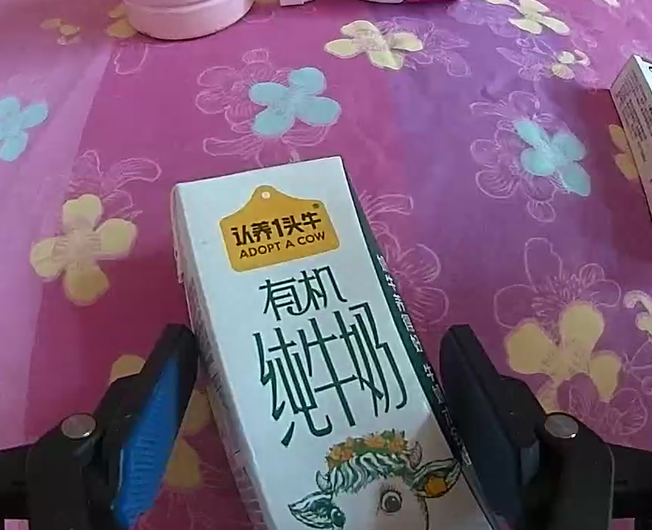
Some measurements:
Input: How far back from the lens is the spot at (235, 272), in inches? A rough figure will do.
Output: I'd estimate 4 in.
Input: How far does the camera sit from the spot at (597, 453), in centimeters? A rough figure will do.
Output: Maybe 7 cm.
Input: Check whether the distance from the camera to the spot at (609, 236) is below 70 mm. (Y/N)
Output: N
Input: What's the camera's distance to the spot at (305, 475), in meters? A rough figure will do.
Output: The depth is 0.09 m.
